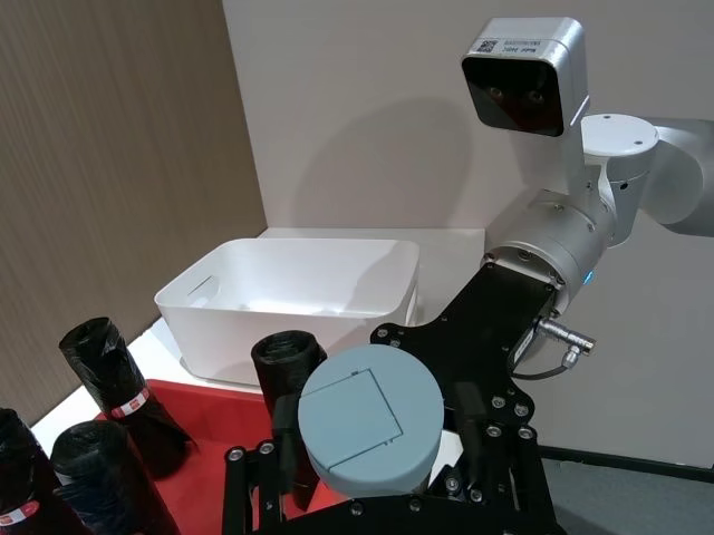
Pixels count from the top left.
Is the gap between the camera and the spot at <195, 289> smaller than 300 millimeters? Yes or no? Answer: no
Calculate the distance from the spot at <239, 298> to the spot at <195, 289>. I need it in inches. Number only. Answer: 3.7
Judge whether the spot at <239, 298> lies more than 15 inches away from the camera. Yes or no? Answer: yes
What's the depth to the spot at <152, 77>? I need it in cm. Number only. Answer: 67.2
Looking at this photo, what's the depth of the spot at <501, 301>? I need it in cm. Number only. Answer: 24.2
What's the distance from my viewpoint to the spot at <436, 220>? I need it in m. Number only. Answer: 0.921
